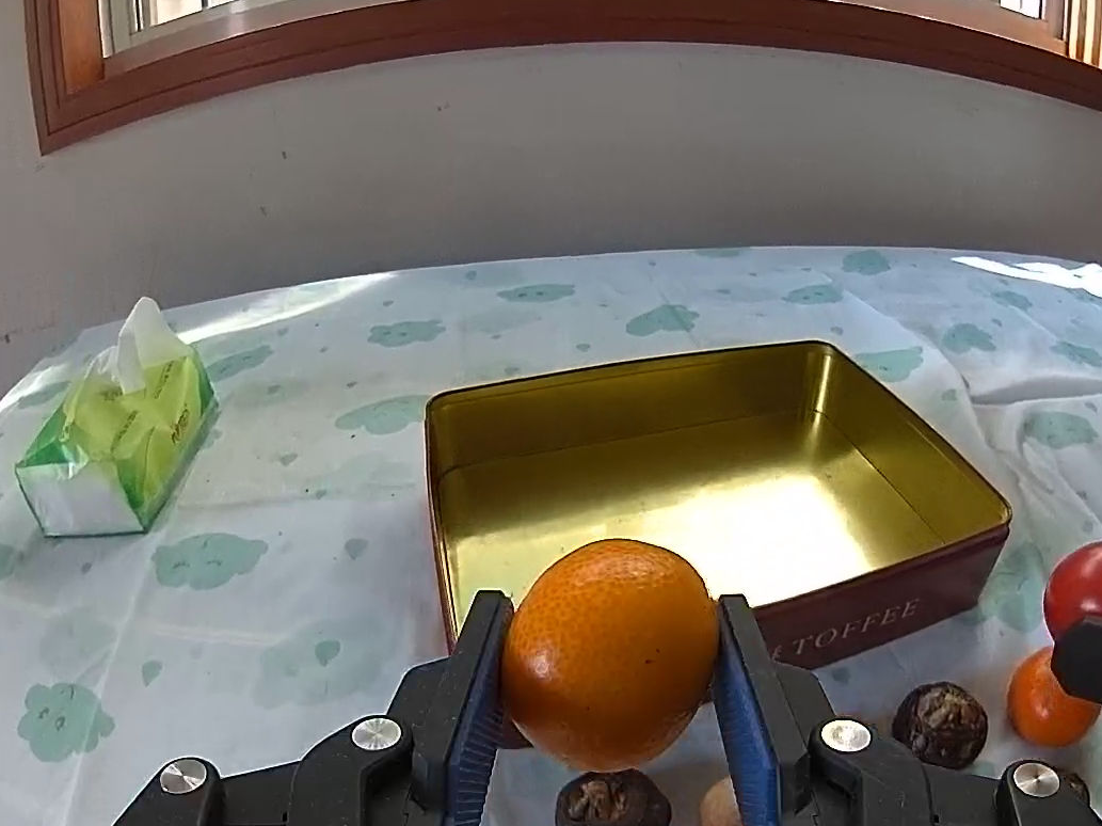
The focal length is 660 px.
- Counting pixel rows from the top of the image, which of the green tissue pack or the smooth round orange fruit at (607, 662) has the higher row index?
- The smooth round orange fruit
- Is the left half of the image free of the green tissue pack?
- No
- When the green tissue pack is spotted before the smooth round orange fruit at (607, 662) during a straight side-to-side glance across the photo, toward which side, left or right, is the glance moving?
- Right
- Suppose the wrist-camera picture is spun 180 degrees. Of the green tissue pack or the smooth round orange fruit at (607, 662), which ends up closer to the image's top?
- The smooth round orange fruit
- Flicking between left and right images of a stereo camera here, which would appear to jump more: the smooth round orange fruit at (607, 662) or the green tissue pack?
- The smooth round orange fruit
